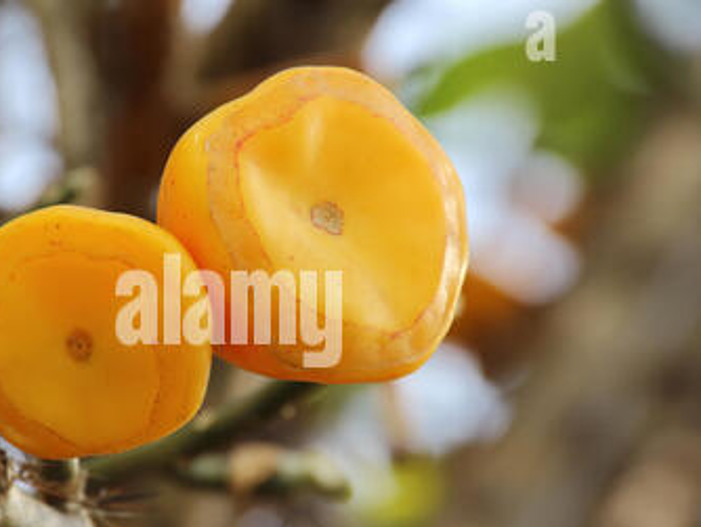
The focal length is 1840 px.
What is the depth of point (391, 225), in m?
0.20
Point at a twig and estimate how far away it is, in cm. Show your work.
Pixel: (202, 431)
Opposite edges: (95, 479), (315, 385)
Size in pixels = sqrt((315 - 95)^2 + (479 - 385)^2) = 239 px
True size ≈ 3.5 cm
Distance = focal length * true size / size in pixels = 1840 * 3.5 / 239 = 26.9 cm
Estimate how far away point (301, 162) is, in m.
0.20
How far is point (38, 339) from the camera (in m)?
0.20
